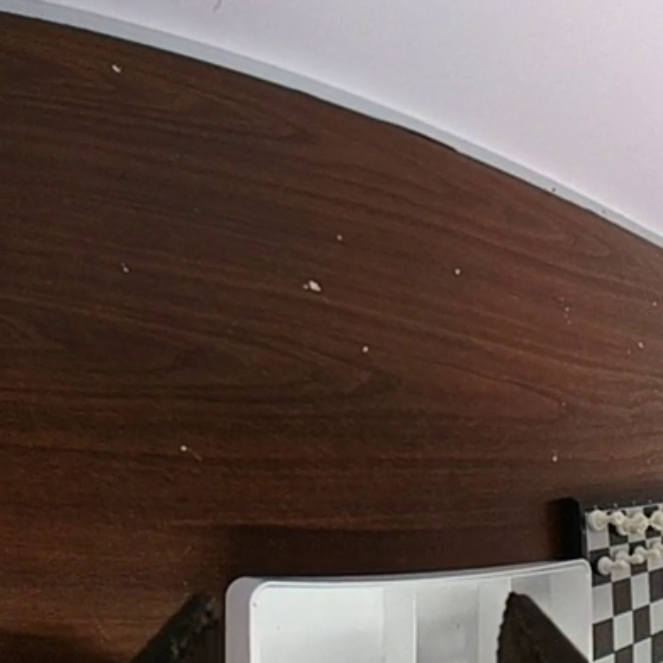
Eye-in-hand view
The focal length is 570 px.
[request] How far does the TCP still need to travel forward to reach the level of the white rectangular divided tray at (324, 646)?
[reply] Along the tool axis, the white rectangular divided tray at (324, 646) sits beyond the tool tip by 5.2 inches.
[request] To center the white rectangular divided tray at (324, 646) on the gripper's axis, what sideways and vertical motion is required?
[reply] Centering the claw on the white rectangular divided tray at (324, 646) means moving it 0.8 inches to the left and 8.1 inches down.
